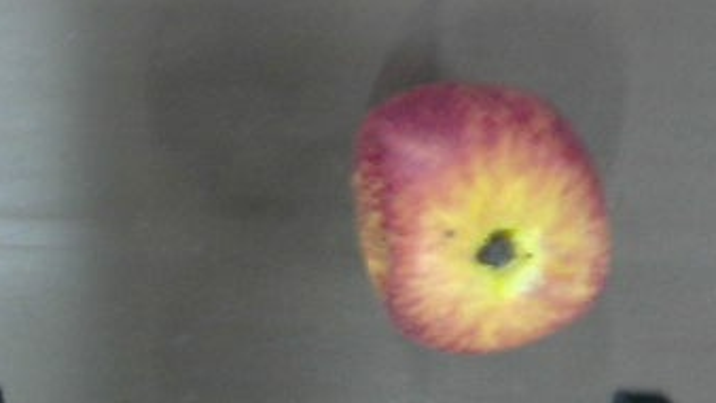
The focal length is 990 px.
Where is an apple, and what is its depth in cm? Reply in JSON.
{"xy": [479, 194], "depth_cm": 23.7}
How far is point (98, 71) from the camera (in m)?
0.296
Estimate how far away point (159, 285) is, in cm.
31.0
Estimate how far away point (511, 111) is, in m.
0.246
